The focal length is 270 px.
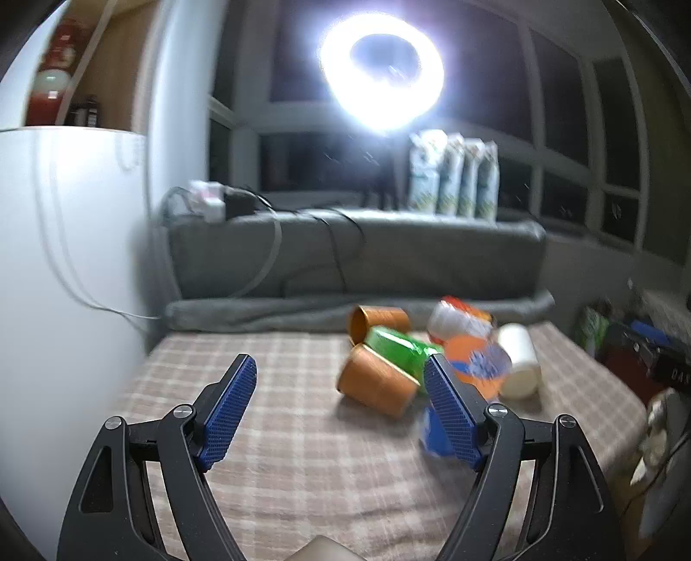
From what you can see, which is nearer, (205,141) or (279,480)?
(279,480)

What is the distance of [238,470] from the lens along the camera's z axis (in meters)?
0.201

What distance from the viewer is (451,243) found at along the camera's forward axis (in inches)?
18.34

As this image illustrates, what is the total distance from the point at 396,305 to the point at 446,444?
282 millimetres

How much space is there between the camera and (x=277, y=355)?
1.273ft

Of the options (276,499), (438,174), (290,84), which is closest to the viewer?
(276,499)

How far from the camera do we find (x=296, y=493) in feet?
0.609

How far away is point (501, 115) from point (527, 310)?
1.204 meters

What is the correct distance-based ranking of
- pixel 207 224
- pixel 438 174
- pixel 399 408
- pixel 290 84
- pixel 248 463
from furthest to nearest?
1. pixel 290 84
2. pixel 438 174
3. pixel 207 224
4. pixel 399 408
5. pixel 248 463

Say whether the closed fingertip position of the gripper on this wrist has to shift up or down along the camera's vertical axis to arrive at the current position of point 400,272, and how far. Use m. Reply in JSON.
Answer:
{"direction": "up", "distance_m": 0.063}

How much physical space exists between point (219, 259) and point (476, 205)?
2.104ft

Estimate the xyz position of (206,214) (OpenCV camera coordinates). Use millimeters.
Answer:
(-230, -125, 403)

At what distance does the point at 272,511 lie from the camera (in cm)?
16.4

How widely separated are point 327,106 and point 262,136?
12.61 inches

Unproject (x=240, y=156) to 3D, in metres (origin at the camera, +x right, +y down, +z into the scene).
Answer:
(-0.433, -0.564, 0.988)

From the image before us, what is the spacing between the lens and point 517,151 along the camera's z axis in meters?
1.070

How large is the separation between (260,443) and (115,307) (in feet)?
1.067

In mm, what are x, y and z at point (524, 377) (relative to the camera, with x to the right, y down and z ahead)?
(233, 115, 266)

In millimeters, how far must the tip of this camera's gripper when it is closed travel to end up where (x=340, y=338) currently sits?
313

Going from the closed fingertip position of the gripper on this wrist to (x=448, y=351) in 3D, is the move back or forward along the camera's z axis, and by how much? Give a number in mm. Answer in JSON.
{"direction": "forward", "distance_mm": 85}

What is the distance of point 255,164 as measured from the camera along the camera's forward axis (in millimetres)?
1051

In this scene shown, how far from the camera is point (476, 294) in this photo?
0.512 m

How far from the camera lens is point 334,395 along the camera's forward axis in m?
0.316

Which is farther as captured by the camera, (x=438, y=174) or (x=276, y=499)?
(x=438, y=174)

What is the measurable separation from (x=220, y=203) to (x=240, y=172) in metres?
0.739

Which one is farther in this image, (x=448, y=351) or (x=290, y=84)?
(x=290, y=84)

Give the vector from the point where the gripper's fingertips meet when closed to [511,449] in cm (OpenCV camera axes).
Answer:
(4.7, 1.0, -7.9)
